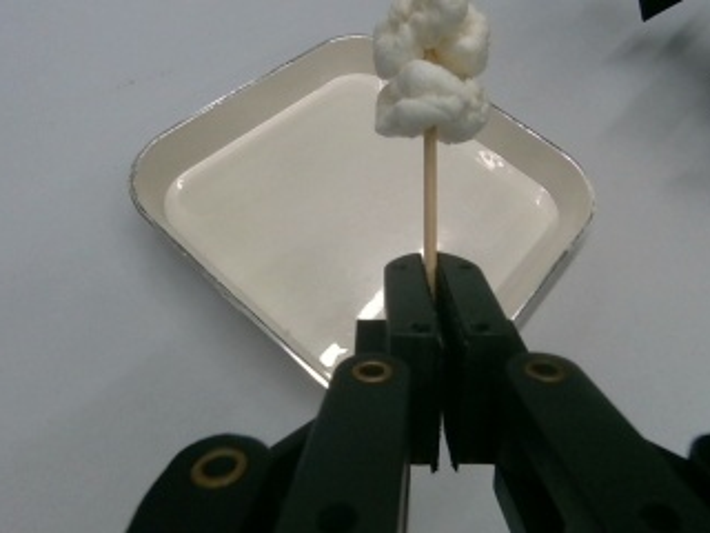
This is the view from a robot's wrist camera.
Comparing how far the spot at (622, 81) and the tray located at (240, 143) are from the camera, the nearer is the tray located at (240, 143).
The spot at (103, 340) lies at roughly seventeen centimetres from the camera.
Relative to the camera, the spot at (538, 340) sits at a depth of nineteen centimetres.
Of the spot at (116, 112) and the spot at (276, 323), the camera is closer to the spot at (276, 323).
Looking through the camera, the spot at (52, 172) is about twenty centimetres away.
